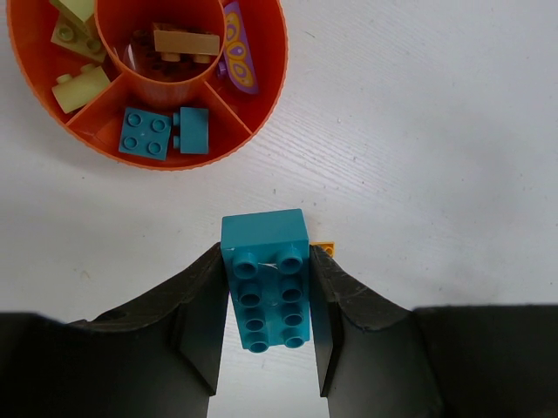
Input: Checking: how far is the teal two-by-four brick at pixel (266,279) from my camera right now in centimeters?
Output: 13.4 cm
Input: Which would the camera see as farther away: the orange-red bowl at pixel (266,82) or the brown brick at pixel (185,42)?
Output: the orange-red bowl
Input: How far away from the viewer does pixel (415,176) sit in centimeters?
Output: 37.0 cm
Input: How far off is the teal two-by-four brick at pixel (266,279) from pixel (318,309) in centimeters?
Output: 3.7 cm
